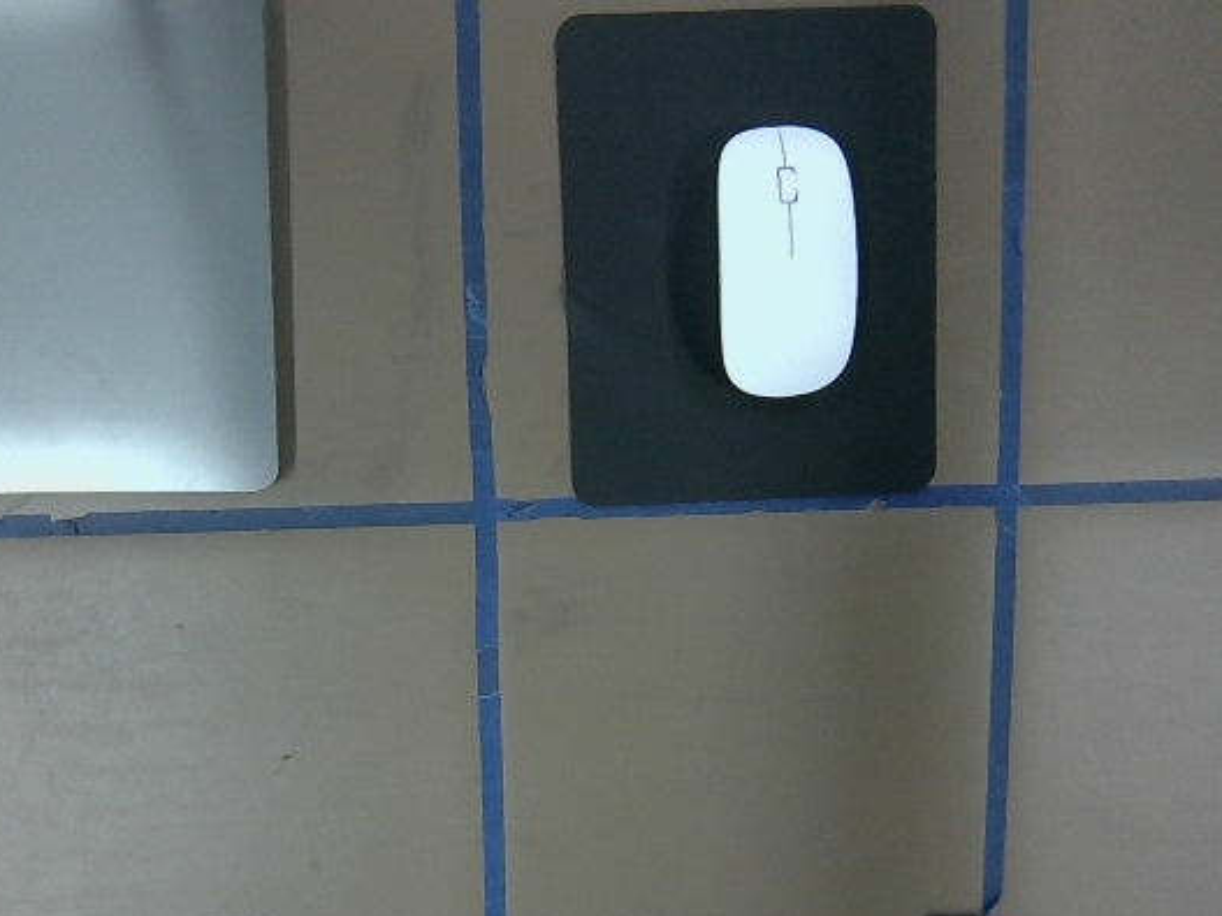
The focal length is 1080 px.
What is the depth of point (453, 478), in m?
0.481
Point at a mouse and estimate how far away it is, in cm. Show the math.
Position in the image: (784, 186)
Edges: (787, 126), (787, 397)
Span in pixels = 397 − 126 = 271 px
Real span ≈ 11.3 cm
Depth = focal length × real span ÷ span in pixels = 1080 × 11.3 ÷ 271 = 45.0 cm
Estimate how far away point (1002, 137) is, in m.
0.473
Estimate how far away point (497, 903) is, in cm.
50.8
